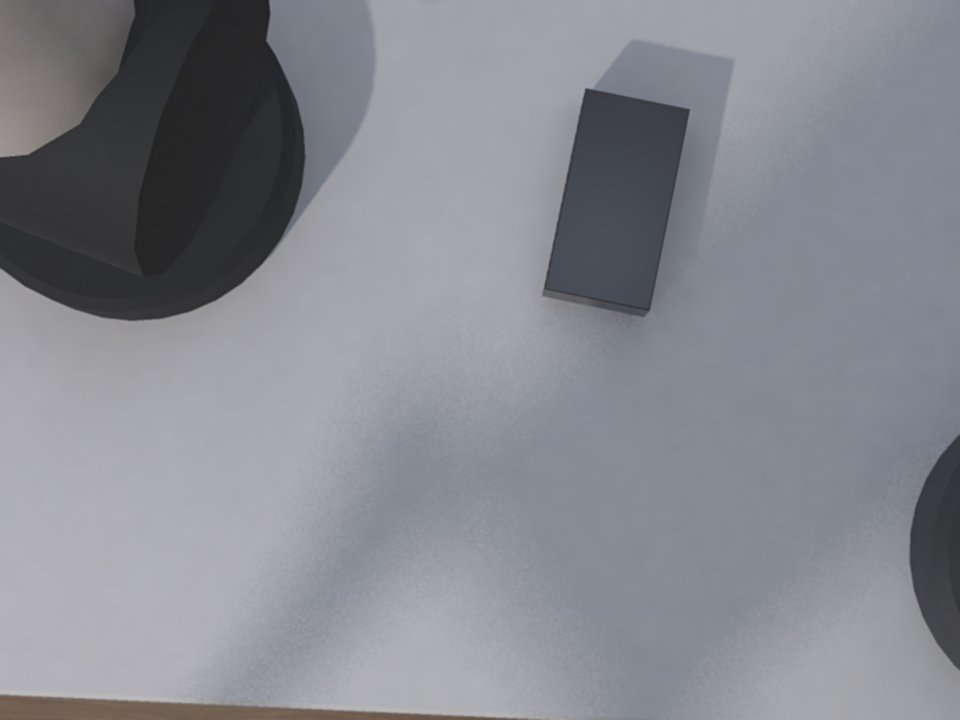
i need the depth for the block at pixel column 616, row 202
Report lengths in cm. Just the number.
52.1
Please tell me the depth of the surface at column 619, row 231 as seen from the camera. Report lengths in cm. Just the number.
52.0
Measure the straight-line distance from the surface at column 589, row 235 to the surface at column 740, row 185. Report lengths in cm. Just the number.
6.2
What's the range from the camera to the surface at column 276, row 25? Report lengths in cm. Just the number.
54.7
The surface at column 482, row 659 and the block at pixel column 616, row 202: distance? Report lengths in cm. Just the number.
16.3
Tell me the distance between the surface at column 619, row 231 and the surface at column 276, row 25. Report lengths in cm. Just the number.
14.4
How far apart, point to point, are the surface at column 950, row 595 and the surface at column 586, row 142? Report lengths in cm. Just the number.
19.2
Tell me if the surface at column 586, row 142 is nearer to the camera than 90 centimeters. True or false?
True.
